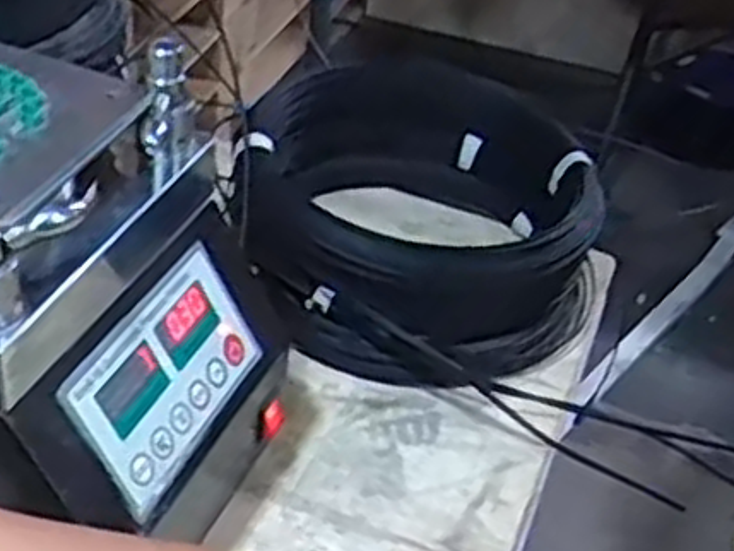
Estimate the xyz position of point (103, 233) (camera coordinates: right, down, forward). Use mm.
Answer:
(-140, -22, 593)

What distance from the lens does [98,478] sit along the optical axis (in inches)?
23.14

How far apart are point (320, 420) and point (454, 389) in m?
0.109

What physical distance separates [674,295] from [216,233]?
73.46 inches

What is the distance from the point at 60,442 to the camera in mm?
567

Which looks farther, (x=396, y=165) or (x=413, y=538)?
(x=396, y=165)

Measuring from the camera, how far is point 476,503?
79.6 centimetres

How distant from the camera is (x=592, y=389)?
2.174 m

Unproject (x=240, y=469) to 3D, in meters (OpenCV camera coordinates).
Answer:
(-0.089, 0.137, 0.785)

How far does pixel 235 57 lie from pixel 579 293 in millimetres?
1609

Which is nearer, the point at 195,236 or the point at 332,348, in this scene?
the point at 195,236

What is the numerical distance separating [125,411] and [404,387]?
1.014 ft

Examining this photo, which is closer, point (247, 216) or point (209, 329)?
point (209, 329)

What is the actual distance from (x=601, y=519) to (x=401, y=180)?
102.8cm

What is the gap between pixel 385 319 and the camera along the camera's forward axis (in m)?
0.849

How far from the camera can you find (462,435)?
84.5cm

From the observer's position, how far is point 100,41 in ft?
3.255

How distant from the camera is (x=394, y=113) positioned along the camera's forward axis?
3.555 ft

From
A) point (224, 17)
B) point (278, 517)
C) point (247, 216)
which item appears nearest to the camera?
point (278, 517)

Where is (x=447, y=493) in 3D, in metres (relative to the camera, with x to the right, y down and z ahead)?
(0.057, 0.155, 0.800)

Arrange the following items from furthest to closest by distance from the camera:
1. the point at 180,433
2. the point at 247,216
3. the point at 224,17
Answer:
the point at 224,17 > the point at 247,216 > the point at 180,433

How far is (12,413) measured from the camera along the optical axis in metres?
0.539

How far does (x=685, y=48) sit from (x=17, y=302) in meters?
2.529
